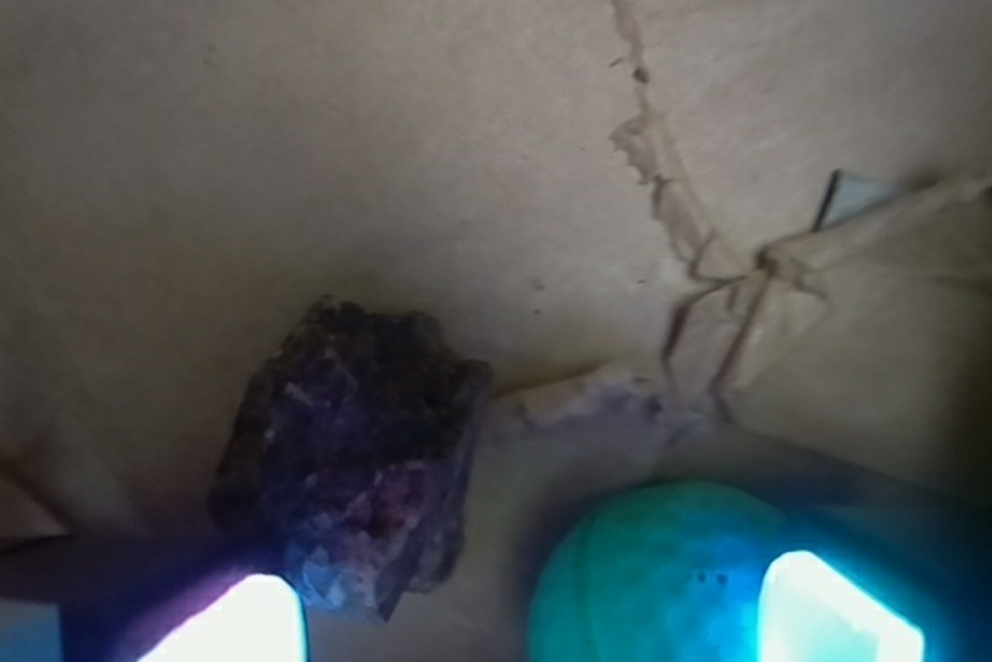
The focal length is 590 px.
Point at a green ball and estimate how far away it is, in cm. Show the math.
Pixel: (646, 598)
Edges: (529, 629), (756, 633)
Apparent size = √((756 − 529)² + (633 − 629)²) = 227 px
True size ≈ 3.1 cm
Distance from the camera = focal length × true size / apparent size = 590 × 3.1 / 227 = 8.1 cm
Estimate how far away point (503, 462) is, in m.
0.090
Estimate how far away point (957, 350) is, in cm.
8.3
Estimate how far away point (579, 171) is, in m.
0.078
